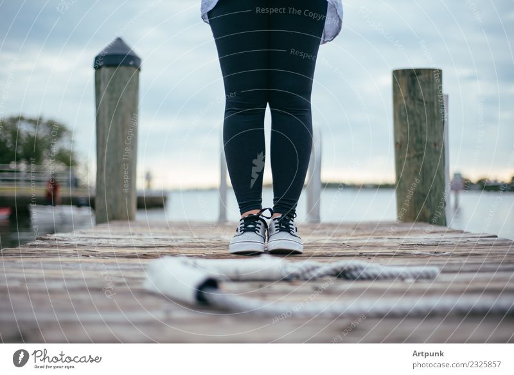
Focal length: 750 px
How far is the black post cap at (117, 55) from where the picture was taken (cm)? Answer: It's about 456.3 centimetres away.
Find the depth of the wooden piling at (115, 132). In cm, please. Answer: Looks like 455.0 centimetres.
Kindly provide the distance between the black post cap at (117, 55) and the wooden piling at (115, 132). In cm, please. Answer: Approximately 46.5 centimetres.
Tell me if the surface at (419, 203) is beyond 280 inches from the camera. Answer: Nope.
